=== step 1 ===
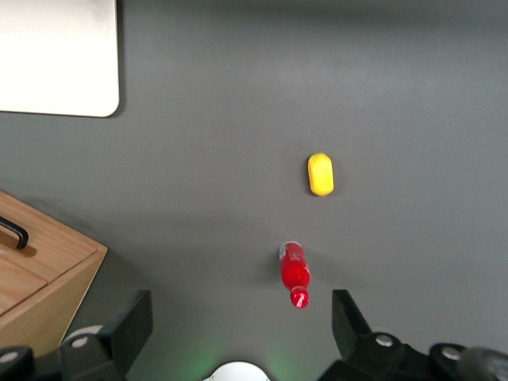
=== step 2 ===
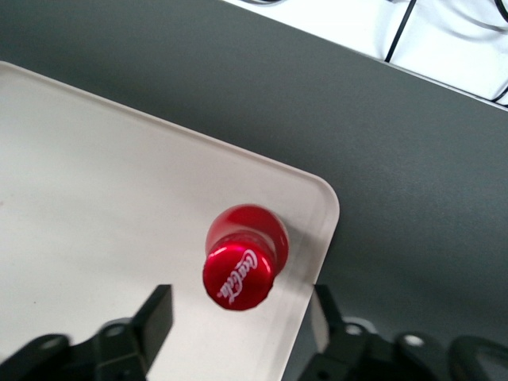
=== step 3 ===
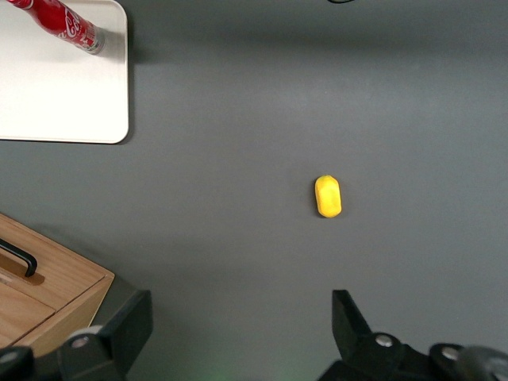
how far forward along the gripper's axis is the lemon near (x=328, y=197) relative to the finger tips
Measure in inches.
16.7 inches
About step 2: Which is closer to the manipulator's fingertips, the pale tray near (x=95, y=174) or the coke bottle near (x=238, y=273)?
The coke bottle
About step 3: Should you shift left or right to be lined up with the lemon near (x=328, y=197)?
Right
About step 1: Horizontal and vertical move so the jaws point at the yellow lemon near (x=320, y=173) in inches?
Right: 4.9 inches / up: 1.2 inches
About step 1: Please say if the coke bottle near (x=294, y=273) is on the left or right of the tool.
Right
